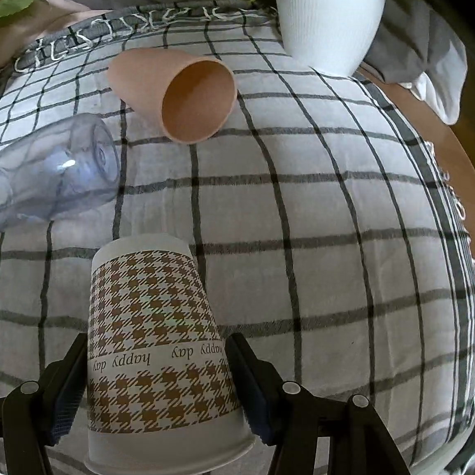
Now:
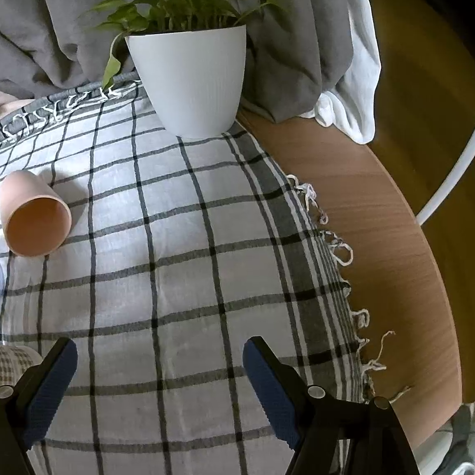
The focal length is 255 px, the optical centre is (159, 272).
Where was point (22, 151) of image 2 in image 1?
[107, 53]
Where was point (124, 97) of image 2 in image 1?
[231, 21]
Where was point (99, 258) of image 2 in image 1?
[274, 156]
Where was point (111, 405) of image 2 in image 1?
[322, 341]
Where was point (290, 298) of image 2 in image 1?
[441, 235]
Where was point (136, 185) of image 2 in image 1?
[291, 95]
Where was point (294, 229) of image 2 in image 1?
[432, 177]
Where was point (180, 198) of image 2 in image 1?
[342, 120]
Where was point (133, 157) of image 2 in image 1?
[273, 71]
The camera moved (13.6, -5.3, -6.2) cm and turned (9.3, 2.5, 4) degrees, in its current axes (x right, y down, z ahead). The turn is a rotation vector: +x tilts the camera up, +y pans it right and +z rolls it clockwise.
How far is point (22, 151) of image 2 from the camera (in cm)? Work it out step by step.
In image 1: (107, 53)
Lens distortion: too large to triangulate
Depth: about 37.4 cm
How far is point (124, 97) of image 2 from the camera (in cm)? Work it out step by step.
In image 1: (231, 21)
Lens distortion: too large to triangulate
Depth: about 36.4 cm
